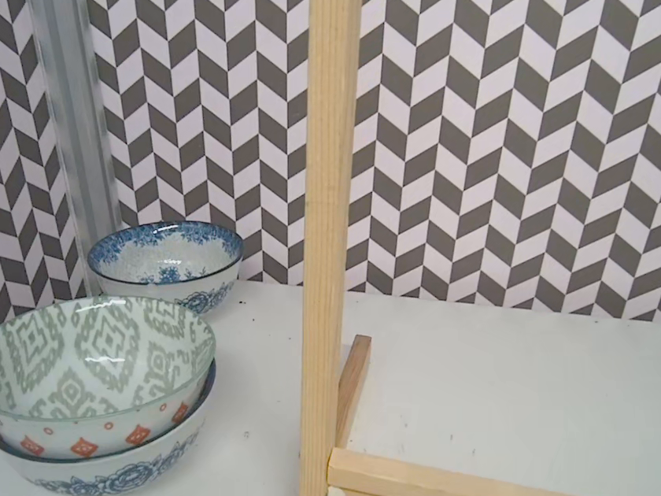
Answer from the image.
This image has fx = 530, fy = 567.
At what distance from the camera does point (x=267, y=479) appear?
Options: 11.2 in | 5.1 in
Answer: 11.2 in
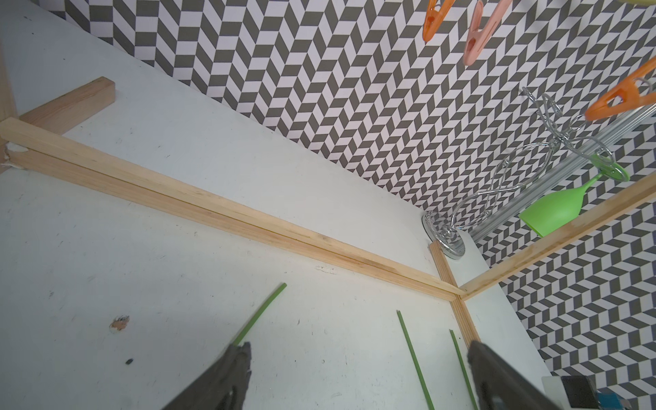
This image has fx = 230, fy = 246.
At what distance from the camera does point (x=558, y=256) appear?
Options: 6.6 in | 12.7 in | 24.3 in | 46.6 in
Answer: 24.3 in
